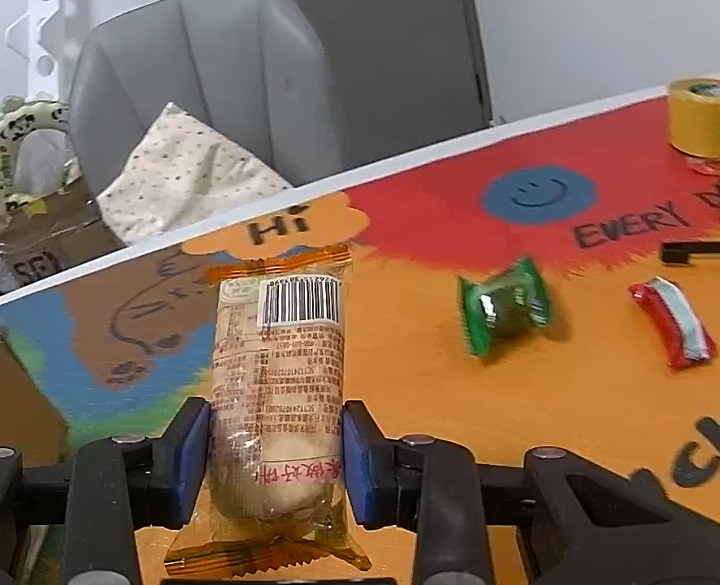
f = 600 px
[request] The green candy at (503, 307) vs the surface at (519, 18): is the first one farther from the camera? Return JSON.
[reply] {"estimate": false}
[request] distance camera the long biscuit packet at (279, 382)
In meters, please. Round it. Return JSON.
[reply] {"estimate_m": 0.14}
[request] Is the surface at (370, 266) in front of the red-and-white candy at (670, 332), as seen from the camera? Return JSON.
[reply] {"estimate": false}
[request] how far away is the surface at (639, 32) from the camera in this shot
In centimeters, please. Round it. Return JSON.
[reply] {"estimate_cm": 107}
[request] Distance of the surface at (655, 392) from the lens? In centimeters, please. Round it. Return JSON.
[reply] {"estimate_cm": 30}
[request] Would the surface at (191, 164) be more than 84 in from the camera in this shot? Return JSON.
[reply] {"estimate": false}
